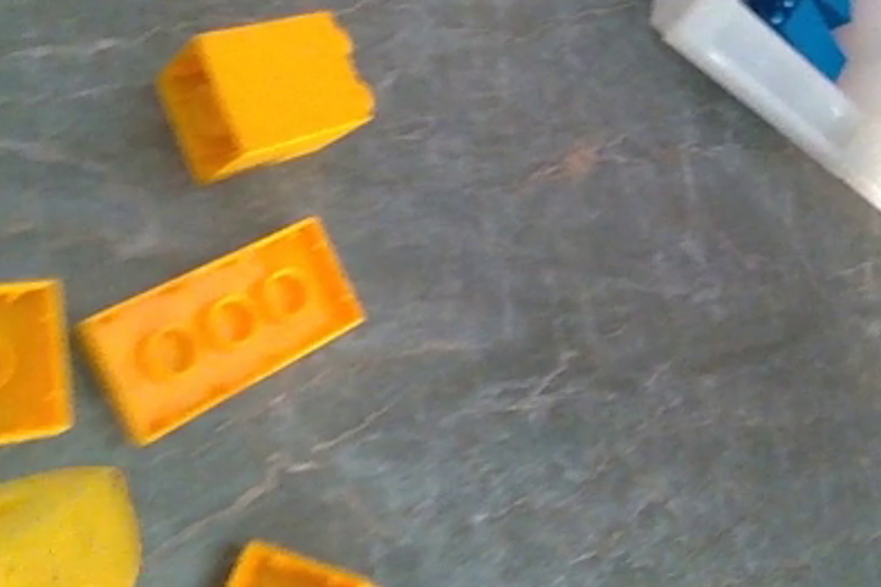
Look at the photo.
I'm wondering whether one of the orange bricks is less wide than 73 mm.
Yes

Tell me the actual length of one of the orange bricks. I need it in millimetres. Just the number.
64

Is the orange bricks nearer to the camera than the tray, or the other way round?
orange bricks

